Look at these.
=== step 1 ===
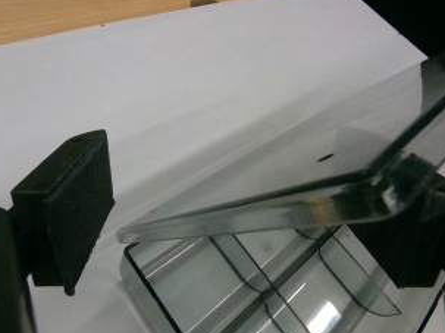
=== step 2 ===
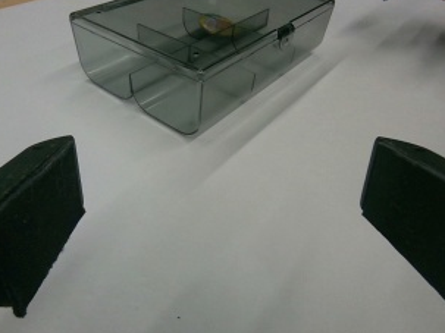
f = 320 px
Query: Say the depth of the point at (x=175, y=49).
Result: ~0.251 metres.
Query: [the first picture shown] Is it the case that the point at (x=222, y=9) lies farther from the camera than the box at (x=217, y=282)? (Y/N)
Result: Y.
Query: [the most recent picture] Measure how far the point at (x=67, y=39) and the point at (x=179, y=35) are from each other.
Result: ~0.111 metres.
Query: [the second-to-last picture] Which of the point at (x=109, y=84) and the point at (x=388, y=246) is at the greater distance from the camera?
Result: The point at (x=109, y=84).
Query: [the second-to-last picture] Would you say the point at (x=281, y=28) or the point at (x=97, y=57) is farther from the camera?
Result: The point at (x=281, y=28).
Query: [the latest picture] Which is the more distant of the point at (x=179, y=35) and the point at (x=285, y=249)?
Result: The point at (x=179, y=35).
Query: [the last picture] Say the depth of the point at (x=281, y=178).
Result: ~0.190 metres.
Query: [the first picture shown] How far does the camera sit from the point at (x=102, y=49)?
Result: ~0.261 metres.
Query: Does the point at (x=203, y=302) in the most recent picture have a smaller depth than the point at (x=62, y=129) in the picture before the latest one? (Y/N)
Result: Y.
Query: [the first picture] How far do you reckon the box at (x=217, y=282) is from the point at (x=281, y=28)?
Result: ~0.304 metres.
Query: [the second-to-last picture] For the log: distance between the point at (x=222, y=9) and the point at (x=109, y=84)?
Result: ~0.180 metres.
